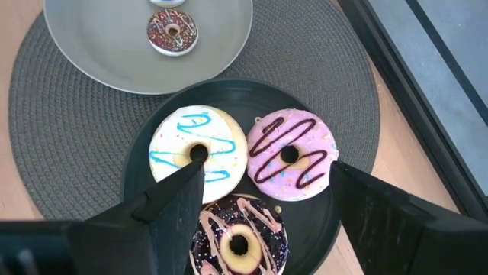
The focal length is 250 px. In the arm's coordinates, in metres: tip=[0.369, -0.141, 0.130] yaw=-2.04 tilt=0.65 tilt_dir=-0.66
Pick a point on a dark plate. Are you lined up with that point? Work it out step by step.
Dark plate: at (248, 98)
Where the gripper would land if lowered straight down: (238, 193)
Gap right in the image ≈ 0.010 m
Gap up in the image ≈ 0.093 m
Image right, in the arm's axes = (cos(yaw), sin(yaw)) = (cos(-2.04), sin(-2.04)) = (-0.452, -0.892)
Image up, in the arm's axes = (-sin(yaw), cos(yaw)) = (0.892, -0.452)
Move = gap right × image right + gap up × image up = 0.010 × (-0.452, -0.892) + 0.093 × (0.892, -0.452) = (0.078, -0.051) m
Goal = tip + move = (0.369, -0.141) + (0.078, -0.051) = (0.447, -0.192) m
Length of the move = √(0.078² + (-0.051)²) = 0.093 m
Lined up (within 0.02 m)? 0.093 ≥ 0.02, so no
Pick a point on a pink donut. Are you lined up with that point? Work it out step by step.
Pink donut: at (293, 153)
Where the gripper would land if lowered straight down: (238, 193)
Gap right in the image ≈ 0.050 m
Gap up in the image ≈ 0.037 m
Image right, in the arm's axes = (cos(yaw), sin(yaw)) = (cos(-2.04), sin(-2.04)) = (-0.452, -0.892)
Image up, in the arm's axes = (-sin(yaw), cos(yaw)) = (0.892, -0.452)
Move = gap right × image right + gap up × image up = 0.050 × (-0.452, -0.892) + 0.037 × (0.892, -0.452) = (0.010, -0.061) m
Goal = tip + move = (0.369, -0.141) + (0.010, -0.061) = (0.379, -0.202) m
Length of the move = √(0.010² + (-0.061)²) = 0.062 m
Lined up (within 0.02 m)? 0.062 ≥ 0.02, so no
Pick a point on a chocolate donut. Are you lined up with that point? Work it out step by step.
Chocolate donut: at (171, 27)
Where the gripper would land if lowered straight down: (238, 193)
Gap right in the image ≈ -0.068 m
Gap up in the image ≈ 0.161 m
Image right, in the arm's axes = (cos(yaw), sin(yaw)) = (cos(-2.04), sin(-2.04)) = (-0.452, -0.892)
Image up, in the arm's axes = (-sin(yaw), cos(yaw)) = (0.892, -0.452)
Move = gap right × image right + gap up × image up = -0.068 × (-0.452, -0.892) + 0.161 × (0.892, -0.452) = (0.174, -0.012) m
Goal = tip + move = (0.369, -0.141) + (0.174, -0.012) = (0.543, -0.153) m
Length of the move = √(0.174² + (-0.012)²) = 0.174 m
Lined up (within 0.02 m)? 0.174 ≥ 0.02, so no
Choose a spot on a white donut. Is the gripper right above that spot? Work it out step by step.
White donut: at (199, 125)
Where the gripper would land if lowered straight down: (238, 193)
Gap right in the image ≈ -0.035 m
Gap up in the image ≈ 0.053 m
Image right, in the arm's axes = (cos(yaw), sin(yaw)) = (cos(-2.04), sin(-2.04)) = (-0.452, -0.892)
Image up, in the arm's axes = (-sin(yaw), cos(yaw)) = (0.892, -0.452)
Move = gap right × image right + gap up × image up = -0.035 × (-0.452, -0.892) + 0.053 × (0.892, -0.452) = (0.063, 0.007) m
Goal = tip + move = (0.369, -0.141) + (0.063, 0.007) = (0.432, -0.134) m
Length of the move = √(0.063² + 0.007²) = 0.063 m
Lined up (within 0.02 m)? 0.063 ≥ 0.02, so no
